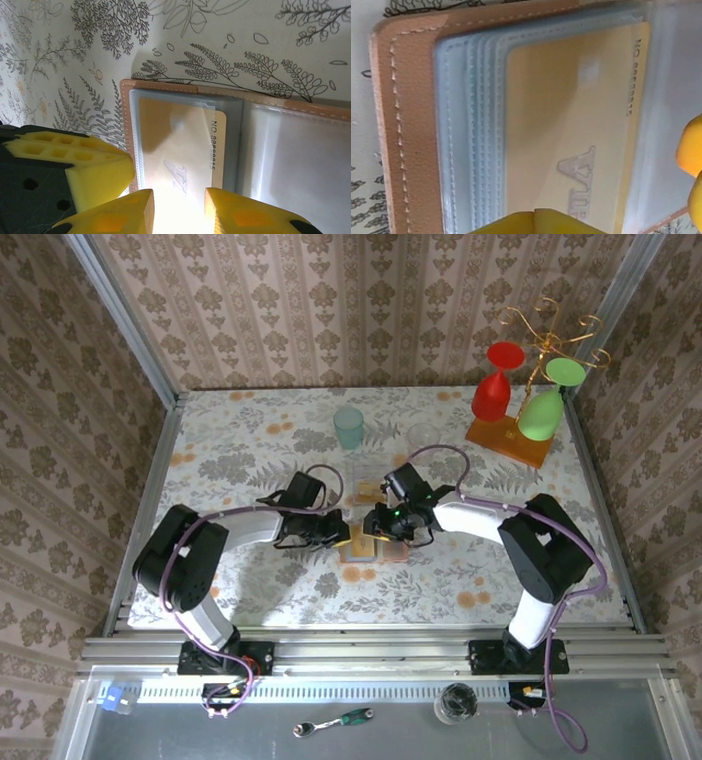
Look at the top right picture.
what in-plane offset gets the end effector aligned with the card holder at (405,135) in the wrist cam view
Left by 1.1 inches and up by 1.0 inches.
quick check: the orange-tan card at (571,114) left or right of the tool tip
Right.
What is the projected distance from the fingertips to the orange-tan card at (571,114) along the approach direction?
Roughly 1.1 inches.
